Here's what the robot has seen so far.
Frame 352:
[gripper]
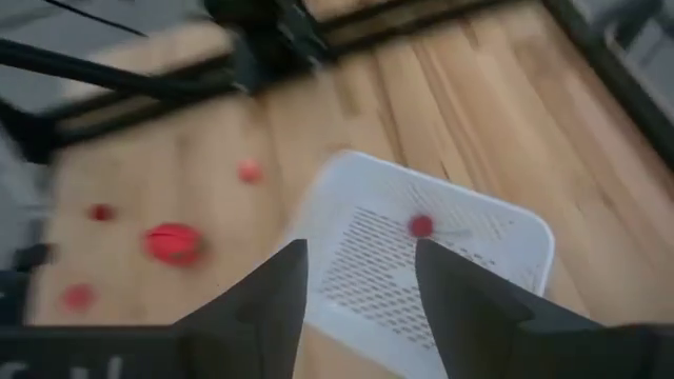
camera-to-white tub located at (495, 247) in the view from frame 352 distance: 13in
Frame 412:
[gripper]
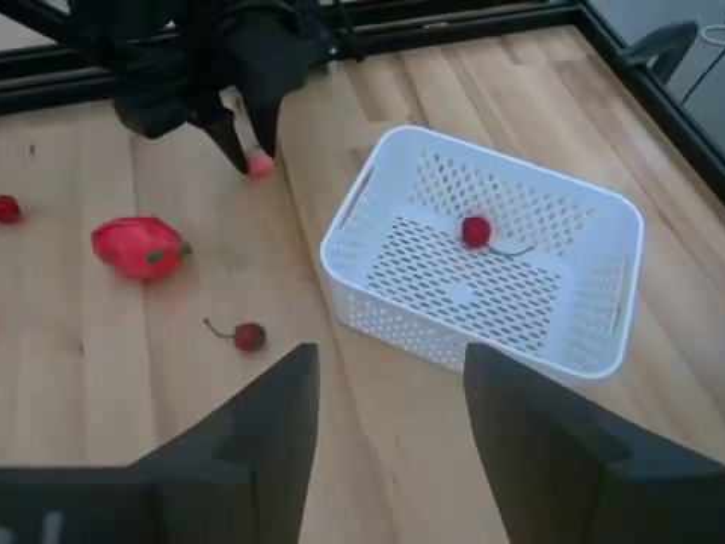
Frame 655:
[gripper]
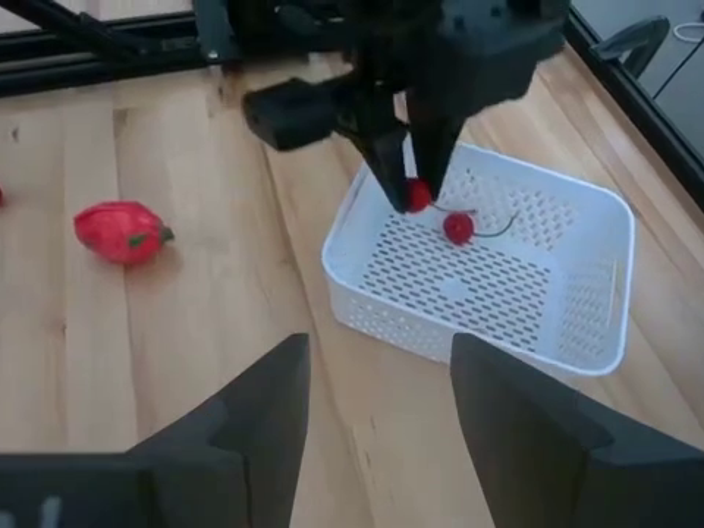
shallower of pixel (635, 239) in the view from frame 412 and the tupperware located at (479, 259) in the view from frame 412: Pixel (635, 239) in the view from frame 412
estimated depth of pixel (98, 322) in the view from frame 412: 15in
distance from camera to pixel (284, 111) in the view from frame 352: 18in
